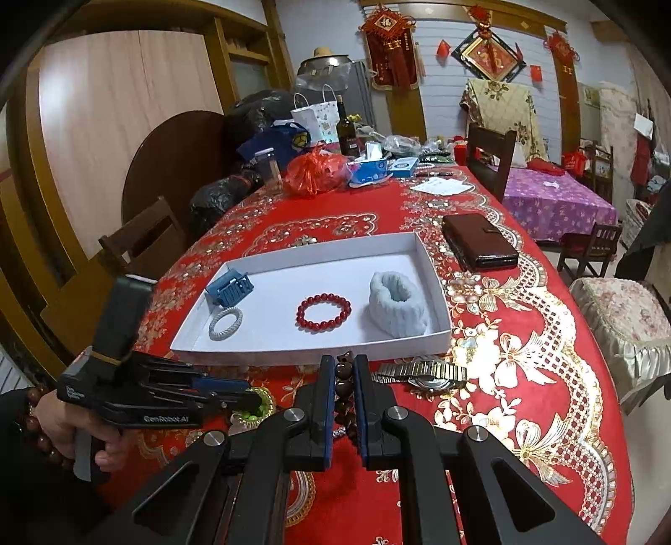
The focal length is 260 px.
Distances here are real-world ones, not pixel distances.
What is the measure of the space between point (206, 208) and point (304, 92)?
53.55 inches

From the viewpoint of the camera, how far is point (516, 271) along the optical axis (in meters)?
0.310

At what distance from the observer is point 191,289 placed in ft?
1.535

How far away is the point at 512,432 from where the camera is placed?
0.160 metres

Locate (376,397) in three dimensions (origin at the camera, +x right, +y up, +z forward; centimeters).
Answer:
(1.4, -3.6, 8.8)

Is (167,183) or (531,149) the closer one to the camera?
(167,183)

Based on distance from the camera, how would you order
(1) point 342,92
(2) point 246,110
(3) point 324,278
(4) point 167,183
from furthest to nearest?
(1) point 342,92 > (2) point 246,110 > (4) point 167,183 > (3) point 324,278

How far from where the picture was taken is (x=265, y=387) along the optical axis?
0.257 m

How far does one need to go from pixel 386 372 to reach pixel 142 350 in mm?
399

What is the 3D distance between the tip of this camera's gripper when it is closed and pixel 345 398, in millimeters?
19

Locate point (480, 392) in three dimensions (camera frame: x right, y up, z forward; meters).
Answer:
(0.131, -0.087, 0.200)

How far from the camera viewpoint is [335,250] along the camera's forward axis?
41.0cm

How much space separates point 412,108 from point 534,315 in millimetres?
2724

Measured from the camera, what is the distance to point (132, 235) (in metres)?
0.752

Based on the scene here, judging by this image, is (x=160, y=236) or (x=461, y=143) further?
(x=461, y=143)

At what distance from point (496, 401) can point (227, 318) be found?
356mm

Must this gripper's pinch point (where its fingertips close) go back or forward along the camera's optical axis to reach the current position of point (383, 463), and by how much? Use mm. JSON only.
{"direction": "back", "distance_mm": 64}

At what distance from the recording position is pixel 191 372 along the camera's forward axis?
0.709 ft

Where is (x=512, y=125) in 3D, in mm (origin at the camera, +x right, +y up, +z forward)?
(1848, 1810, 1809)

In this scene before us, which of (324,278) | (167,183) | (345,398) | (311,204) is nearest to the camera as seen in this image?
(345,398)

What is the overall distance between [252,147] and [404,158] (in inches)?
23.01

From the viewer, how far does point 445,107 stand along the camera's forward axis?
1970 mm

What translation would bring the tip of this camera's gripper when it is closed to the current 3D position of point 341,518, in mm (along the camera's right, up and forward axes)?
(2, -131, 14)

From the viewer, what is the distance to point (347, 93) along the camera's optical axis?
155.1 centimetres

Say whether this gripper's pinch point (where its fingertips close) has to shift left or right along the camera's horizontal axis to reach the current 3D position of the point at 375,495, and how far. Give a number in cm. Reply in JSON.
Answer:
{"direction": "right", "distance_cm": 2.8}

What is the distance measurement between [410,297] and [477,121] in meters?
2.751

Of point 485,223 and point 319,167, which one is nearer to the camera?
point 485,223
